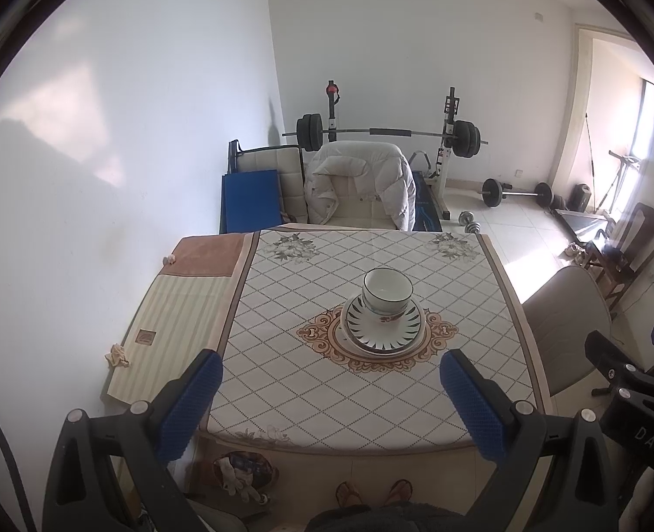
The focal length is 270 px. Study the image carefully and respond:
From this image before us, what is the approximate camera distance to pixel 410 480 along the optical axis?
33.57 inches

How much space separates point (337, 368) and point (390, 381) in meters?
0.126

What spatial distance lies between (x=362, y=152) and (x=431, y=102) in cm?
136.7

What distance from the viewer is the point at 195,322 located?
69.2 cm

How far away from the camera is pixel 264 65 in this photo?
5.304 ft

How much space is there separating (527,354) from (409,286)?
1.299 ft

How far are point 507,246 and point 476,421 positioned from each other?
231.5cm

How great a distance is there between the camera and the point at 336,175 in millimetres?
1327

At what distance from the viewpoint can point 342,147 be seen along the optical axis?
1.268 m

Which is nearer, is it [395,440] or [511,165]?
[395,440]

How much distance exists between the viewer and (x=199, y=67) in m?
0.870

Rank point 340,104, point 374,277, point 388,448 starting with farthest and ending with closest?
point 340,104
point 374,277
point 388,448

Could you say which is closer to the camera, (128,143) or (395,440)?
(395,440)

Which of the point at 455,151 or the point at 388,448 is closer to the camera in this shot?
the point at 388,448

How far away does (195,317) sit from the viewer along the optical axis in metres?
0.704

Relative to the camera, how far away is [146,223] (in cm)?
76.7

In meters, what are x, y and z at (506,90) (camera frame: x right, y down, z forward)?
(1.678, -1.677, 1.671)

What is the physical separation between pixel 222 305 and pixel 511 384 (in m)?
0.811

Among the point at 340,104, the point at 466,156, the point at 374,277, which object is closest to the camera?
the point at 374,277

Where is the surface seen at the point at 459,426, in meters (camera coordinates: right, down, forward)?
(0.284, 0.343, 0.444)

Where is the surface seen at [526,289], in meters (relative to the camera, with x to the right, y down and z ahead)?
(1.445, 0.158, 1.534)

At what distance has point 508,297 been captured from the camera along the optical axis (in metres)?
0.664

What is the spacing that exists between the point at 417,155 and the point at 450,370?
2535 mm
